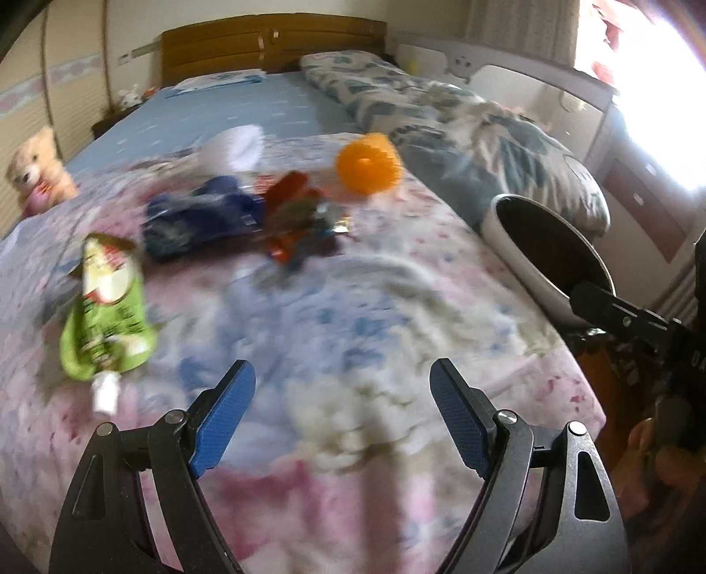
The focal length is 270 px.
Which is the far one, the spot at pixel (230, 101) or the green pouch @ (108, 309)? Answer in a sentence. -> Of the two, the spot at pixel (230, 101) and the green pouch @ (108, 309), the farther is the spot at pixel (230, 101).
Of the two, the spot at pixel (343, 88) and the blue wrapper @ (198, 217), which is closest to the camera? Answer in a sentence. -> In the depth comparison of the spot at pixel (343, 88) and the blue wrapper @ (198, 217), the closer one is the blue wrapper @ (198, 217).
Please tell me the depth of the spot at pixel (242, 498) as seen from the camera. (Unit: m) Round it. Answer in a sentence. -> The camera depth at the spot at pixel (242, 498) is 0.10 m.
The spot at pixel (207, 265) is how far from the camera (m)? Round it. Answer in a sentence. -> The camera sees the spot at pixel (207, 265) at a depth of 0.20 m.
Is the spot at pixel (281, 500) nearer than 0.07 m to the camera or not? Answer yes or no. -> no
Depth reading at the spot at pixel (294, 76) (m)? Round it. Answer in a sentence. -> The range from the camera to the spot at pixel (294, 76) is 1.42 m.
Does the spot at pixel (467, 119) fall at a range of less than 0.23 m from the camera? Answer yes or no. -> no
